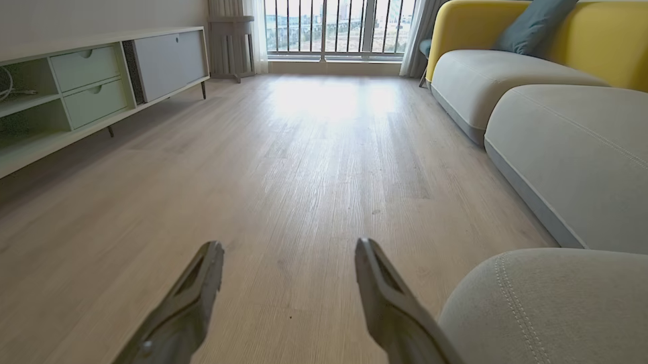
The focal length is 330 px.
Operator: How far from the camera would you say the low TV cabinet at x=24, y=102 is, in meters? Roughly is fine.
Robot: 1.10m.
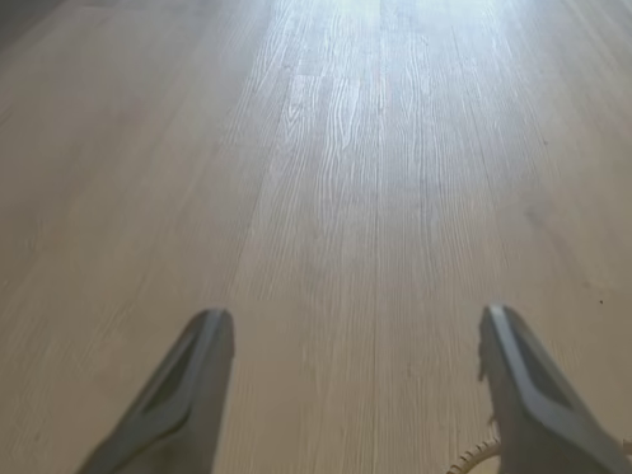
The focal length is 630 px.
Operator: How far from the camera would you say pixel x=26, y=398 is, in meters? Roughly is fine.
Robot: 0.68m.
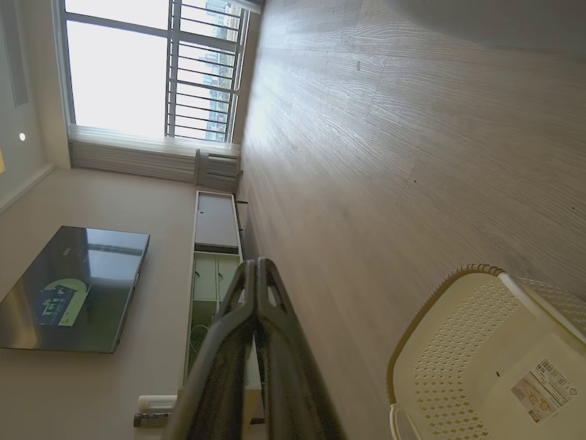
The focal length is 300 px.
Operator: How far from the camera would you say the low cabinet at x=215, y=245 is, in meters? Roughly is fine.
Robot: 2.06m.
